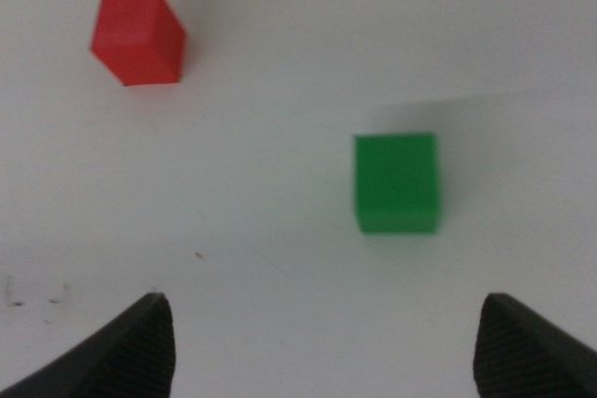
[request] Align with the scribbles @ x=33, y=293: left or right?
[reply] Left
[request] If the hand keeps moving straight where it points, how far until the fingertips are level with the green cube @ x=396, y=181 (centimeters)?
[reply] 18.1 centimeters
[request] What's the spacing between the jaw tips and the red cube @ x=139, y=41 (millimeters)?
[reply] 311 millimeters
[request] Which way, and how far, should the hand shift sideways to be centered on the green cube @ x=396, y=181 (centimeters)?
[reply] Right by 5.1 centimeters
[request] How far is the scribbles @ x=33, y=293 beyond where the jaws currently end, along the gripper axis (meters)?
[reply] 0.226 meters
